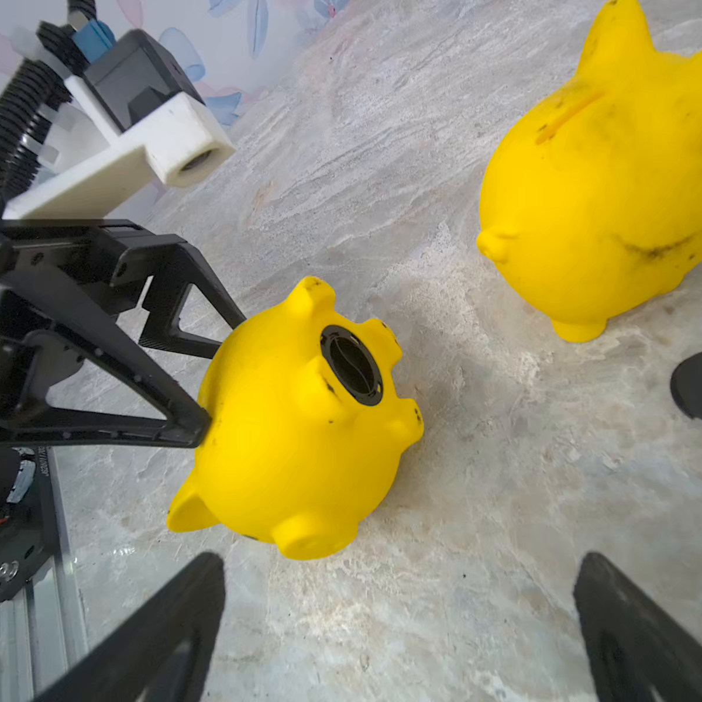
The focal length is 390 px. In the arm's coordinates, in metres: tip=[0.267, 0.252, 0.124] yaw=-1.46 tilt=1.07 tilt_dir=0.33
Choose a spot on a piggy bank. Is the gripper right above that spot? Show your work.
Piggy bank: pixel (313, 427)
Going straight down, the gripper lands at: (498, 596)
Gap right in the image ~ -0.051 m
Gap up in the image ~ 0.053 m
Image right, in the arm's axes = (cos(yaw), sin(yaw)) = (cos(-1.46), sin(-1.46)) = (0.111, -0.994)
Image up, in the arm's axes = (-sin(yaw), cos(yaw)) = (0.994, 0.111)
Move = gap right * image right + gap up * image up = -0.051 * (0.111, -0.994) + 0.053 * (0.994, 0.111) = (0.047, 0.057) m
Target = tip + move = (0.267, 0.252) + (0.047, 0.057) = (0.314, 0.309) m
Length of the move = sqrt(0.047**2 + 0.057**2) = 0.074 m
Lined up (within 0.02 m)? 0.074 >= 0.02, so no
